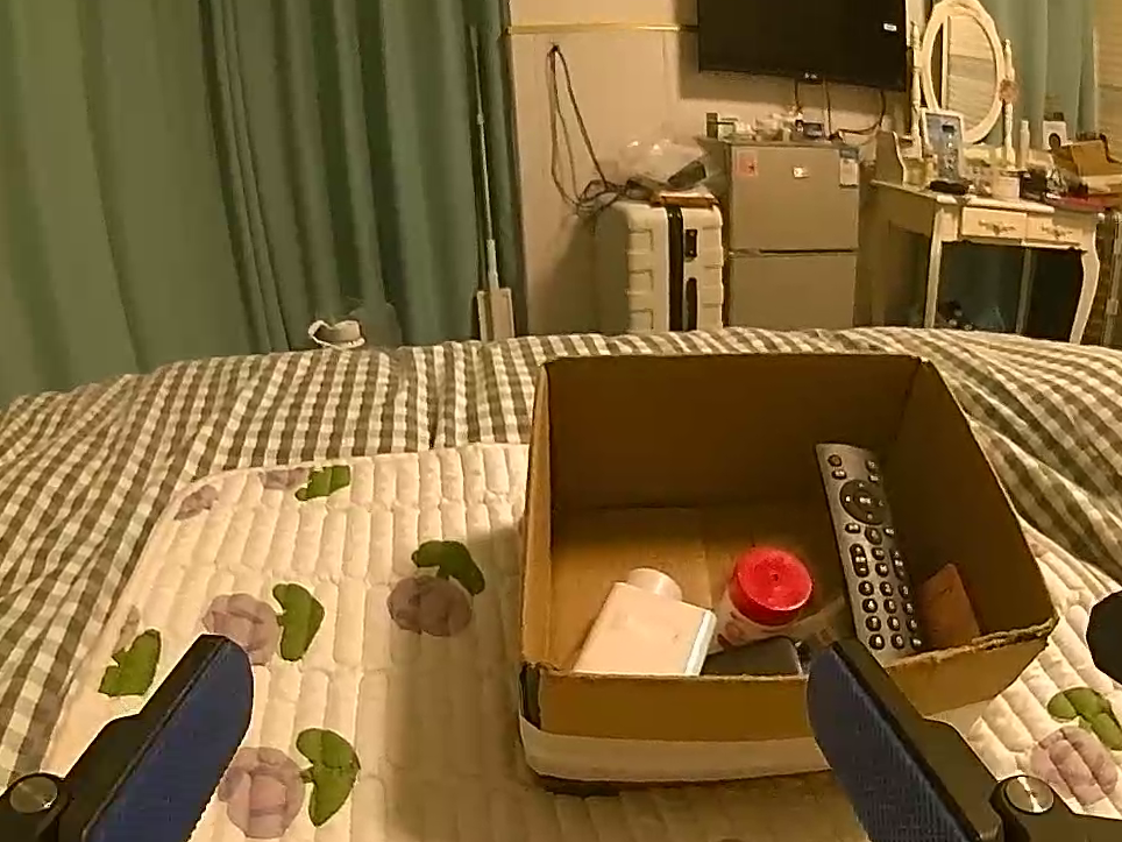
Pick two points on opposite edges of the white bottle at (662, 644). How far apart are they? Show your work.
Physical span ≈ 4.9 cm
Edges: (598, 612), (702, 664)
Span in pixels = √((702 − 598)² + (664 − 612)²) = 116 px
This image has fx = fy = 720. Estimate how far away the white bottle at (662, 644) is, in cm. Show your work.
Distance from the camera = focal length × physical span ÷ span in pixels = 720 × 4.9 ÷ 116 = 30.4 cm
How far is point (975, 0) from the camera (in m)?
1.70
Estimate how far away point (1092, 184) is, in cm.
168.3
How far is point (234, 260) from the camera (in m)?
2.12
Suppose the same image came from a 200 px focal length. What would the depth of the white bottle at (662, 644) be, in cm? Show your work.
Distance from the camera = focal length × physical span ÷ span in pixels = 200 × 4.9 ÷ 116 = 8.4 cm
